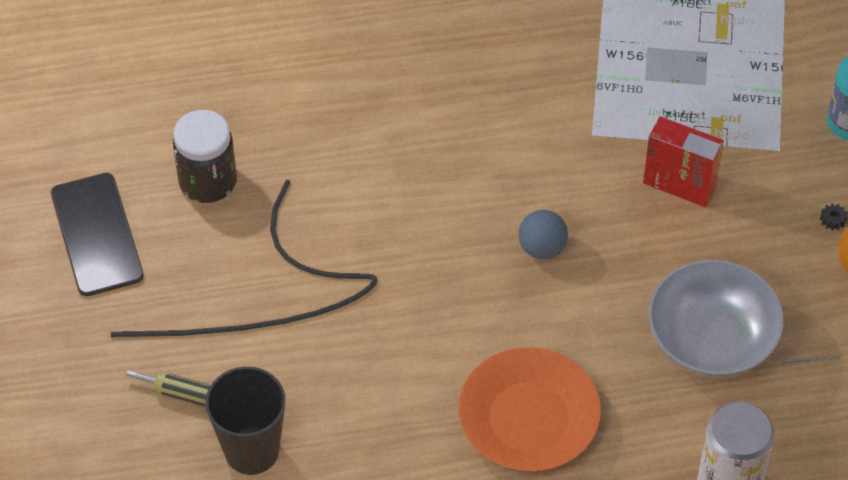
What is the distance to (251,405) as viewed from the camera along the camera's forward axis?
8.263 feet

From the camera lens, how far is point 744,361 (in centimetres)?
258.3

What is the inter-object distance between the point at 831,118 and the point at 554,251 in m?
0.366

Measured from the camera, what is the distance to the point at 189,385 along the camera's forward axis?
2555 mm

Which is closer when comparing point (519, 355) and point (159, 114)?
point (519, 355)

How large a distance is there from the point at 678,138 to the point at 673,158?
0.026 metres

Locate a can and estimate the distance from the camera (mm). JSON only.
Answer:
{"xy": [737, 443], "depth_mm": 2402}

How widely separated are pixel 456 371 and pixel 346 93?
1.265 feet

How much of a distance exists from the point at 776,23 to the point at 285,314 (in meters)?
0.681

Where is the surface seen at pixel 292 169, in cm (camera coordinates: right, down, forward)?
(-14.6, -7.8, 273.3)

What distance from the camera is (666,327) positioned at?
8.543ft

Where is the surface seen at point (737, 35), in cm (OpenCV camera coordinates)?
(36.1, -23.6, 283.5)

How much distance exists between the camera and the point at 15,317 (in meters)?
2.628

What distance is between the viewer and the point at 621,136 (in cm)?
275.6

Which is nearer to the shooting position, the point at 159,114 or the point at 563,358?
the point at 563,358

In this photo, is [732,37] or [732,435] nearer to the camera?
[732,435]

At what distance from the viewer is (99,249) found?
266.6 centimetres

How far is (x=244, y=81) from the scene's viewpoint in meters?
2.801
